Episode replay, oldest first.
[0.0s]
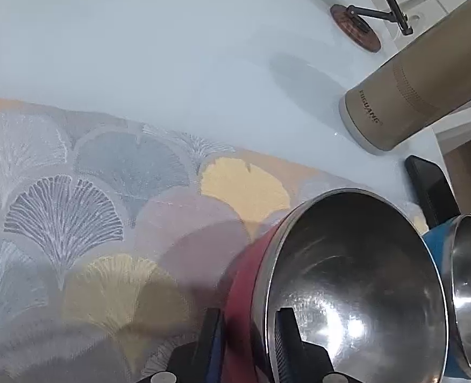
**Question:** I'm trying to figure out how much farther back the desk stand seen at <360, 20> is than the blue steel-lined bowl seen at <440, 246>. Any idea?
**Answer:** 23.0 centimeters

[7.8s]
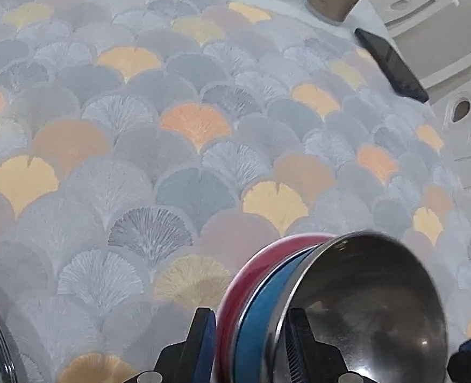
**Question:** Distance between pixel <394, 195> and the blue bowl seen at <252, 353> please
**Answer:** 25.1 centimeters

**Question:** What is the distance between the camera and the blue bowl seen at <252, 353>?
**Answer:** 11.4 centimeters

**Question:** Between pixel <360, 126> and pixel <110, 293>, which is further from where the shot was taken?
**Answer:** pixel <360, 126>

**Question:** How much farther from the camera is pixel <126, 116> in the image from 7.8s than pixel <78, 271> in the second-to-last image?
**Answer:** 11.4 centimeters

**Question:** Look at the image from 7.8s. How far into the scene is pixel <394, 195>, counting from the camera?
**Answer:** 30.4 centimeters

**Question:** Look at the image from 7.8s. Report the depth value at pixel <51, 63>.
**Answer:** 23.8 centimeters

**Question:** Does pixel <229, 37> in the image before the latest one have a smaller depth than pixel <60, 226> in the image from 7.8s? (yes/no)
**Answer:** no

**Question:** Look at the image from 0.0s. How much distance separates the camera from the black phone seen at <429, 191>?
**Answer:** 28.6 centimeters

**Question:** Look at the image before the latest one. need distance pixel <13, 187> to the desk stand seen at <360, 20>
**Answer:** 45.1 centimeters

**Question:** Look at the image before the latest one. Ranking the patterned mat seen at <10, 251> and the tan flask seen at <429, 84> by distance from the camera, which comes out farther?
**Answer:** the tan flask

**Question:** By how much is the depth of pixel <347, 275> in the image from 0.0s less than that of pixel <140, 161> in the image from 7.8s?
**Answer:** 6.6 centimeters

